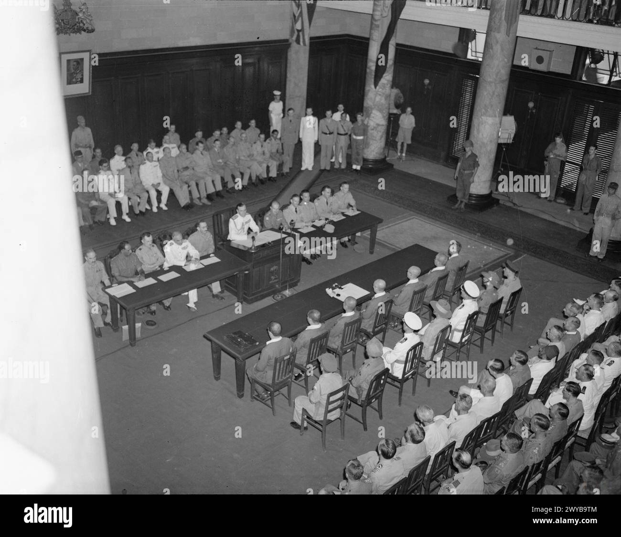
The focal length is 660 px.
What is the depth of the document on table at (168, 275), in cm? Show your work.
Edges: (157, 277), (180, 275)
Physical span ≈ 33.4 cm
Span in pixels = sqrt((180 - 157)^2 + (277 - 275)^2) = 23 px
Depth = focal length * physical span / span in pixels = 660 * 33.4 / 23 = 958.4 cm
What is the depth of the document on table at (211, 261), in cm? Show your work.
Edges: (200, 263), (218, 258)
Physical span ≈ 27.8 cm
Span in pixels = sqrt((218 - 200)^2 + (263 - 258)^2) = 19 px
Depth = focal length * physical span / span in pixels = 660 * 27.8 / 19 = 965.7 cm
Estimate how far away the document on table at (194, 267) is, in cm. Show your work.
Edges: (184, 268), (201, 264)
Physical span ≈ 26.7 cm
Span in pixels = sqrt((201 - 184)^2 + (268 - 264)^2) = 17 px
Depth = focal length * physical span / span in pixels = 660 * 26.7 / 17 = 1036.6 cm
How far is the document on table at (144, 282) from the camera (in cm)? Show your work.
Edges: (136, 285), (155, 279)
Physical span ≈ 28.9 cm
Span in pixels = sqrt((155 - 136)^2 + (285 - 279)^2) = 20 px
Depth = focal length * physical span / span in pixels = 660 * 28.9 / 20 = 953.7 cm
